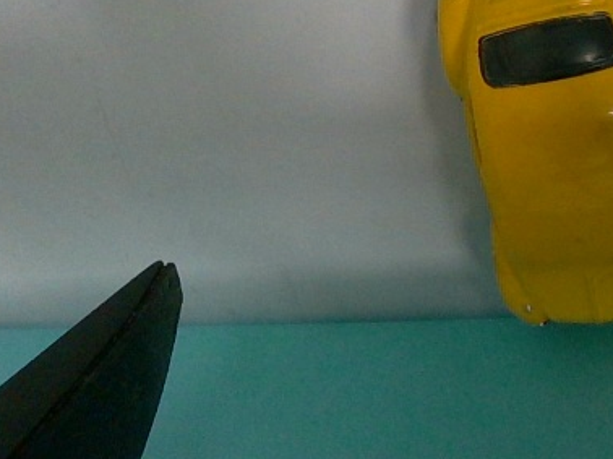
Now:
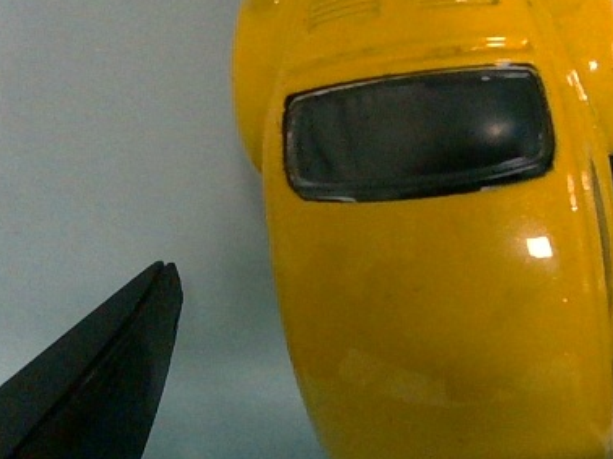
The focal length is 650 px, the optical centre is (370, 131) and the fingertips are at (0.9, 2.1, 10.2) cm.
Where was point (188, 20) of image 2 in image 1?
[393, 11]
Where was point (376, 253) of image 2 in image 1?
[531, 110]
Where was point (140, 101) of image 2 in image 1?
[366, 64]
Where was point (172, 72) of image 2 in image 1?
[383, 44]
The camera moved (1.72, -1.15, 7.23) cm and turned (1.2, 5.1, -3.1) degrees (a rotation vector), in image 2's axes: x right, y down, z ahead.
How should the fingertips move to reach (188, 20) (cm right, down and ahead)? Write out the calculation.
Same point in image 1: (393, 11)
Lens distortion: small
Without the rotation = (393, 11) rotated by (-1.2, -5.1, 3.1) degrees = (341, 25)
Parallax in x = 341 - 188 = 153 px
Pixels from centre = 341 - 370 = -29 px
Depth = (focal length * move right - pixels from centre * move ahead) / parallax = (650 * 1.72 - (-29) * 7.23) / 153 = (1118 - (-209.67)) / 153 = 1327.67 / 153 = 8.7 cm
Right of the camera = (x - centre x) * depth / focal length = (188 - 370) * 8.7 / 650 = -2.4 cm
Down from the camera = (y - centre y) * depth / focal length = (20 - 131) * 8.7 / 650 = -1.5 cm
From the fingertips = (right, down, depth) - fingertips = (-2.4, -1.5, 8.7) - (0.9, 2.1, 10.2) = (-3.3, -3.6, -1.5) cm
Between the fingers? no
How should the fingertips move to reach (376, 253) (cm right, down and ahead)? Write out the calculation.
Same point in image 1: (531, 110)
Lens distortion: small
Without the rotation = (531, 110) rotated by (-1.2, -5.1, 3.1) degrees = (471, 131)
Parallax in y = 131 - 253 = -122 px
Pixels from centre = 131 - 131 = 0 px
Depth = (focal length * move down - pixels from centre * move ahead) / parallax = (650 * (-1.15) - 0 * 7.23) / (-122) = (-747.5 - 0) / (-122) = -747.5 / (-122) = 6.1 cm
Right of the camera = (x - centre x) * depth / focal length = (376 - 370) * 6.1 / 650 = 0.1 cm
Down from the camera = (y - centre y) * depth / focal length = (253 - 131) * 6.1 / 650 = 1.1 cm
From the fingertips = (right, down, depth) - fingertips = (0.1, 1.1, 6.1) - (0.9, 2.1, 10.2) = (-0.8, -1.0, -4.1) cm
Between the fingers? no
